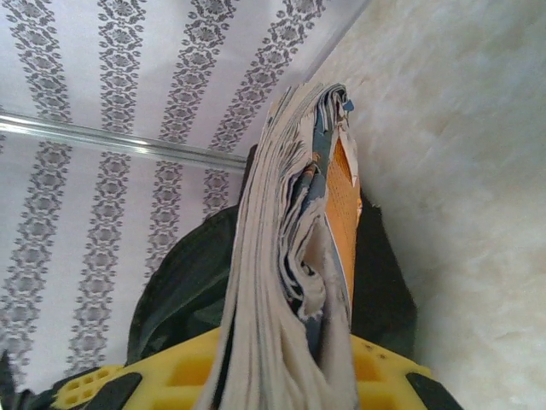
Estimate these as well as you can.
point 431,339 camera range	0.331 meters
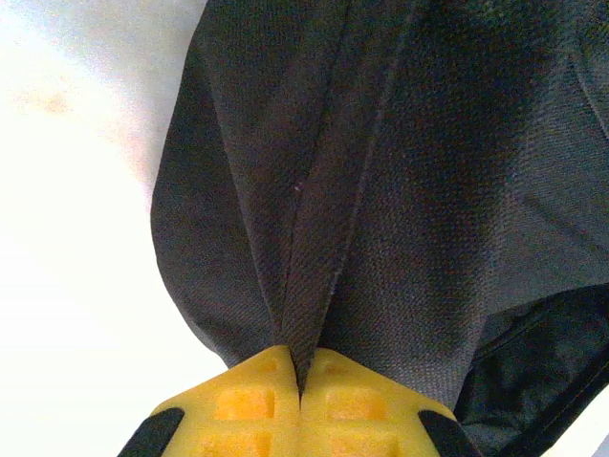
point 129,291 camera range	0.176 meters
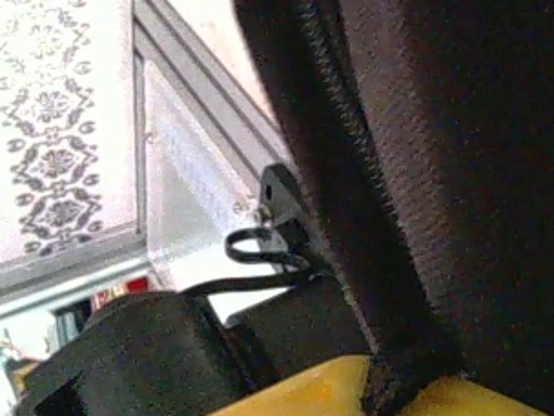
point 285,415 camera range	0.078 meters
